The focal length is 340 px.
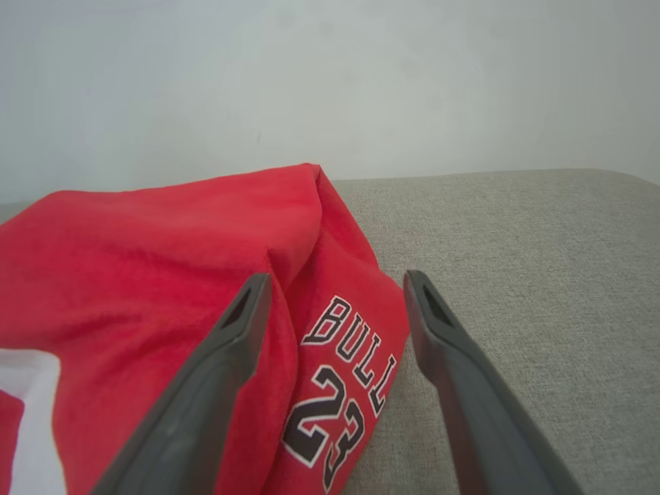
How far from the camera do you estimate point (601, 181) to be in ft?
1.032

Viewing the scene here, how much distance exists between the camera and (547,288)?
19.1cm

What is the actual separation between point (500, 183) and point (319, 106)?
0.803 ft

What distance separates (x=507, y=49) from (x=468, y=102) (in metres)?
0.070

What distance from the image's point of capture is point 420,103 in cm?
42.5

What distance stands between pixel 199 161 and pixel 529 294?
442 millimetres

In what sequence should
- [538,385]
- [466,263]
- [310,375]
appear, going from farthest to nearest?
[466,263] → [538,385] → [310,375]

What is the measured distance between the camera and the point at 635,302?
0.591ft

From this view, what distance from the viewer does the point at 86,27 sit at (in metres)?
0.383

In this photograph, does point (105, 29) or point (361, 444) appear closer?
point (361, 444)

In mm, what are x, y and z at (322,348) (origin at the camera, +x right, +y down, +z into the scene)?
(-3, 36, 122)

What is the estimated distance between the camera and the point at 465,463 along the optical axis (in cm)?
6.1

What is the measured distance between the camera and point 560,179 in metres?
0.319

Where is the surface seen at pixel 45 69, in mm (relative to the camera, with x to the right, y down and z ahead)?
(-347, -216, 411)

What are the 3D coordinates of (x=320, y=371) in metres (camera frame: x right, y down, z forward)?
(-0.003, 0.043, 0.117)

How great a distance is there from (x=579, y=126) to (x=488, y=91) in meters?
0.143

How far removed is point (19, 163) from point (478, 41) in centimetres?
63.5

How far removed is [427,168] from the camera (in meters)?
0.478

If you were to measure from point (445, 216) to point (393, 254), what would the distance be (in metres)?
0.067

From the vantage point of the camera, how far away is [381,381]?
0.134 m

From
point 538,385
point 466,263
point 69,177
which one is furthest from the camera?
point 69,177

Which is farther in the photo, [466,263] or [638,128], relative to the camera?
[638,128]
